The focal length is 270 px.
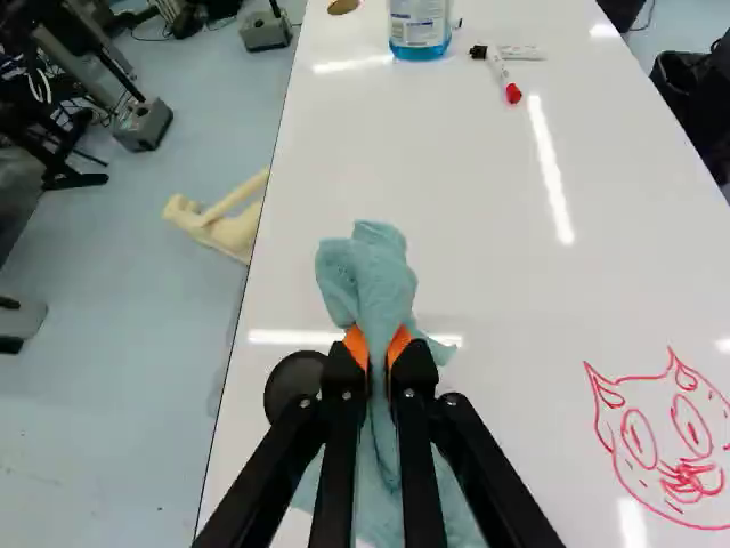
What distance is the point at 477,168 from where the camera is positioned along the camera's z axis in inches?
14.77

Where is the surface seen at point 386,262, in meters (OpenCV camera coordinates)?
(0.006, -0.014, 0.173)

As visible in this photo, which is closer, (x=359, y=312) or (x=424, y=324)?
(x=359, y=312)

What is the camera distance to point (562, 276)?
301 millimetres

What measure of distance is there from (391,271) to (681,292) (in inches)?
12.92

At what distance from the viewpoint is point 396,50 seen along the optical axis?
492mm

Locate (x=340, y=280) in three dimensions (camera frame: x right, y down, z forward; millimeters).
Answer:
(-23, -3, 176)

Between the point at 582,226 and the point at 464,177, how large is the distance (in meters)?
0.154

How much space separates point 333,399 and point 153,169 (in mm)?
2260

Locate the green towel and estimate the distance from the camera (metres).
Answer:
[373,281], 0.166 metres

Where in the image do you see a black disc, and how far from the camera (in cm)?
(293, 386), 28.4 cm

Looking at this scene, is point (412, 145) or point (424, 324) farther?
point (412, 145)

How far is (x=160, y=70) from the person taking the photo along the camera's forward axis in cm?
223.7

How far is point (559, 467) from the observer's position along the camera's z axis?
0.769 feet

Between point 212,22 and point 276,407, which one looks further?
point 212,22

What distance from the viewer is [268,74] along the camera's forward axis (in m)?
1.917

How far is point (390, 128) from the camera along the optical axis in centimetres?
42.8

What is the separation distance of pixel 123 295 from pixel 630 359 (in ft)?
6.155

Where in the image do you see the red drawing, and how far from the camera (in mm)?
(668, 446), 229 mm

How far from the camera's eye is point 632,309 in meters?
0.279
